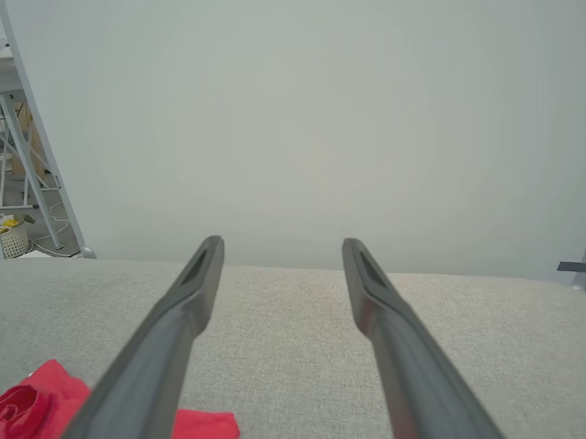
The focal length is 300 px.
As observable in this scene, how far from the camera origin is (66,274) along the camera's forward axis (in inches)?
18.92

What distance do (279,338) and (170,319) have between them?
11.03 inches

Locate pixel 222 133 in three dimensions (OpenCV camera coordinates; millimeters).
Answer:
(-146, -179, 614)

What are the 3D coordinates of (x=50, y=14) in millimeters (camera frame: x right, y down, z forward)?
(-513, -436, 580)

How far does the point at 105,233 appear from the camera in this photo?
80.3cm

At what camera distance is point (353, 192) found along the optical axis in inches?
24.11

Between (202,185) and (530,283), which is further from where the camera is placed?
(202,185)

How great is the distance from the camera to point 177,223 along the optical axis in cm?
73.4

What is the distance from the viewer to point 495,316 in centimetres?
36.4

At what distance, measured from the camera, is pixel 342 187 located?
61.2 centimetres

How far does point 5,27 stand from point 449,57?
93.2 cm

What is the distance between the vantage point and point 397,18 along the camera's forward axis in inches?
18.88

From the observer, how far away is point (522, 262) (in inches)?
23.81

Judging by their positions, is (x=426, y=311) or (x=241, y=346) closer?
(x=241, y=346)

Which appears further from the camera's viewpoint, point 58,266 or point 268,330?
point 58,266

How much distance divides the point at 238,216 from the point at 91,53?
0.47 meters

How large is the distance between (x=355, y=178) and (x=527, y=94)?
0.30m

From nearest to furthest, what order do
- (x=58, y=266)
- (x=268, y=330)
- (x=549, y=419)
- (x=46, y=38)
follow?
(x=549, y=419) → (x=268, y=330) → (x=58, y=266) → (x=46, y=38)

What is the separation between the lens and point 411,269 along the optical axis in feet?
2.15

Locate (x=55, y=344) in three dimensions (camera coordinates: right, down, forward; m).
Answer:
(-0.274, 0.145, 0.323)

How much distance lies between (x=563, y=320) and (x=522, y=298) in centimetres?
4.8

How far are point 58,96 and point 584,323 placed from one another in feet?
3.35

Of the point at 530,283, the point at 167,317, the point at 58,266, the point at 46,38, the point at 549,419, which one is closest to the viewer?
the point at 167,317
